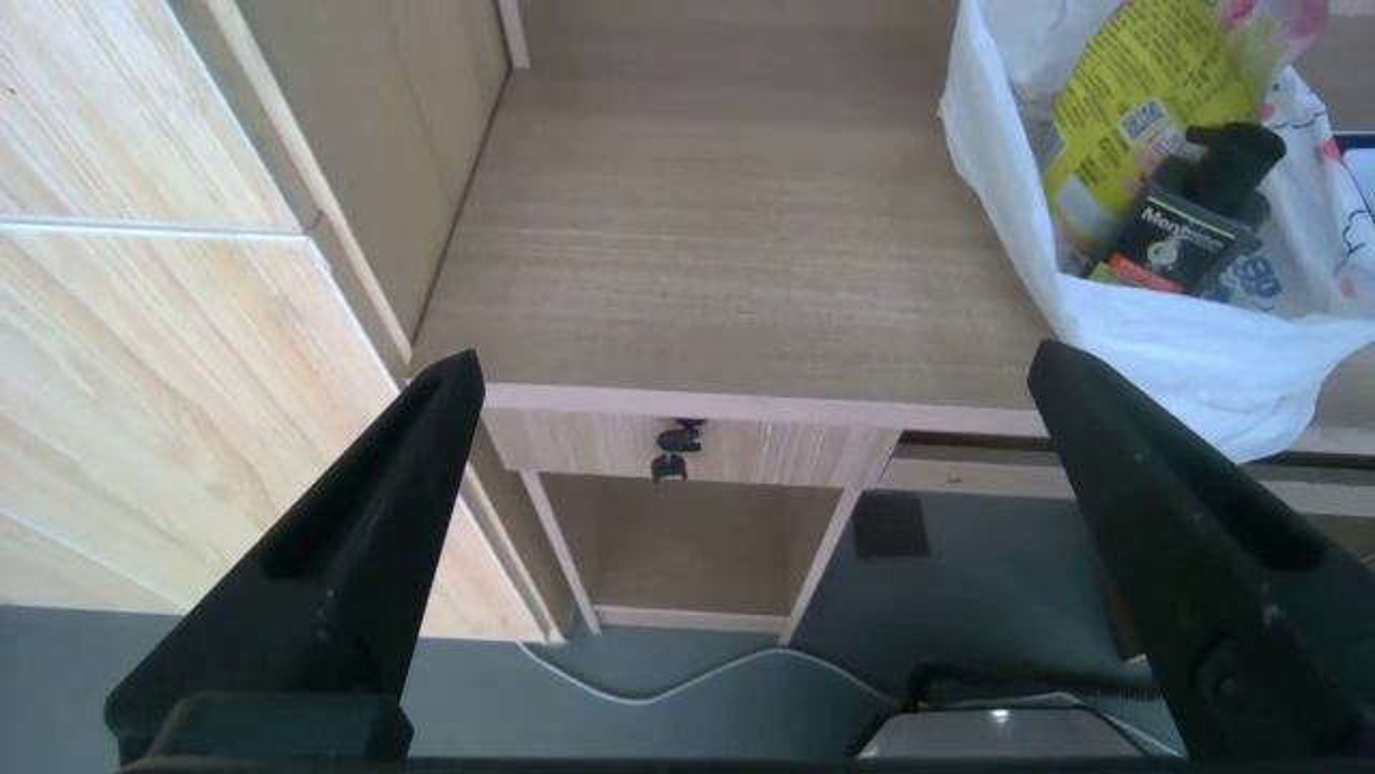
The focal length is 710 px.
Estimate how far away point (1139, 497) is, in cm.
9.6
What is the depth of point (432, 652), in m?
1.023
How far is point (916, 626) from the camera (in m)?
1.052
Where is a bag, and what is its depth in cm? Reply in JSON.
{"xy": [1234, 355], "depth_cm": 35.0}
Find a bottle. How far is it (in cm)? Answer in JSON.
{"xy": [1199, 207], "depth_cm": 38.1}
